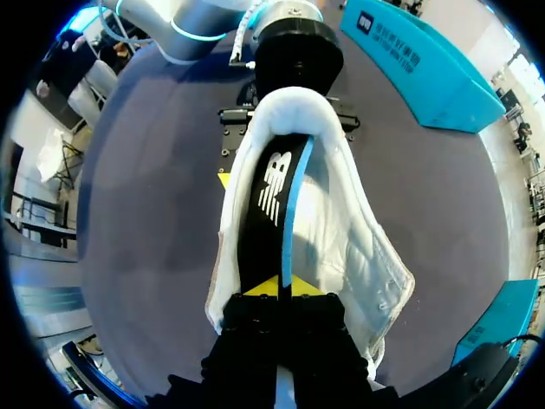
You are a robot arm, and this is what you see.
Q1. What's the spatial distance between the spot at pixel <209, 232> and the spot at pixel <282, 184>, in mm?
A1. 117mm

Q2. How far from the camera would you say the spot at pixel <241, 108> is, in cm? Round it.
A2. 15cm

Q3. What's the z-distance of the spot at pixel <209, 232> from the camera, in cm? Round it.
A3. 18cm

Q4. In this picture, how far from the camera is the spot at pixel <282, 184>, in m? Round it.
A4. 0.10m

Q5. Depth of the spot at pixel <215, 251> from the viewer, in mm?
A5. 175mm

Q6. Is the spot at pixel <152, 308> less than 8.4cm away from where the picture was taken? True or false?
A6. False

